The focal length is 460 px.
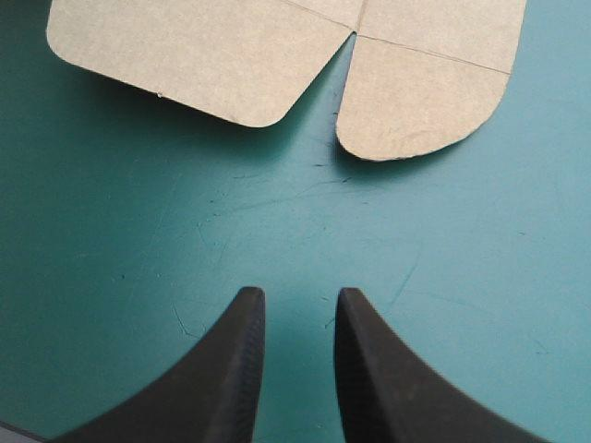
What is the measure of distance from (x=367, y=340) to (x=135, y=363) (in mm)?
162

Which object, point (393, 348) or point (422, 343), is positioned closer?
point (393, 348)

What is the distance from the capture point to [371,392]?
7.6 cm

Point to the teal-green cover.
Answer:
(129, 231)

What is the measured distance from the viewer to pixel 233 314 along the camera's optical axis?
0.328 feet

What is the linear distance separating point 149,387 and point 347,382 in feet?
0.15

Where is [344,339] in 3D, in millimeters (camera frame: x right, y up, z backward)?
(11, -31, -103)

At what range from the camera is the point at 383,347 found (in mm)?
88

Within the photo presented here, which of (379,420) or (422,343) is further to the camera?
(422,343)

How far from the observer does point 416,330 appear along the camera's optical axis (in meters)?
0.21

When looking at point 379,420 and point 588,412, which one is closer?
point 379,420

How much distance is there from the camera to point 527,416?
19.8 centimetres

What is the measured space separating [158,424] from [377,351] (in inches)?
1.66

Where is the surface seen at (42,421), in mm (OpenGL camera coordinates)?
(-116, -102, -212)

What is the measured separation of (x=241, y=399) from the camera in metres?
0.08

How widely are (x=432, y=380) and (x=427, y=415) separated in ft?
0.04

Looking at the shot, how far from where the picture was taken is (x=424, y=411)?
2.66 inches

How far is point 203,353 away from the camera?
0.09 m
